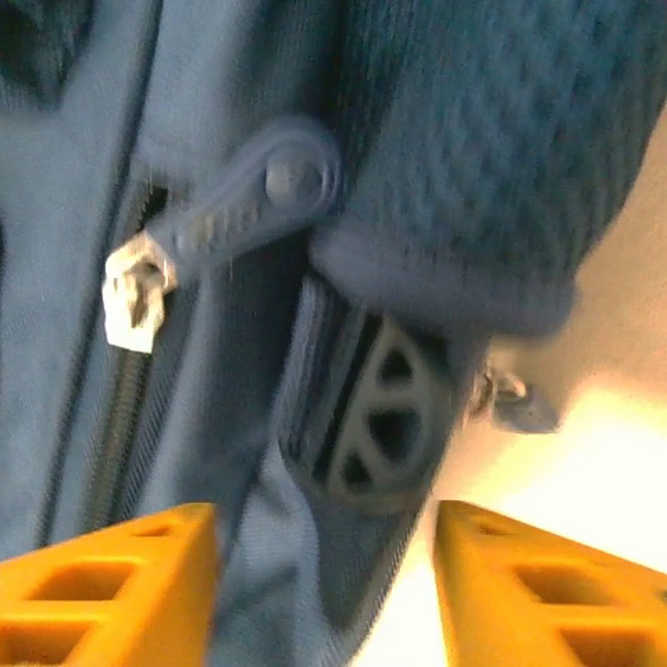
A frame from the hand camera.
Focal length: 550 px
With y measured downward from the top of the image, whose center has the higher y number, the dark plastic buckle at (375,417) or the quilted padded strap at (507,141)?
The dark plastic buckle
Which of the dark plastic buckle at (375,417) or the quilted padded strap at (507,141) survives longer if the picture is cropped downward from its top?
The dark plastic buckle
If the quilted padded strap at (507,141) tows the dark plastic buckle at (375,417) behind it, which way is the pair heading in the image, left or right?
Right
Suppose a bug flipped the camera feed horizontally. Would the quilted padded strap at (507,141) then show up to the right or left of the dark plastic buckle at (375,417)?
Left
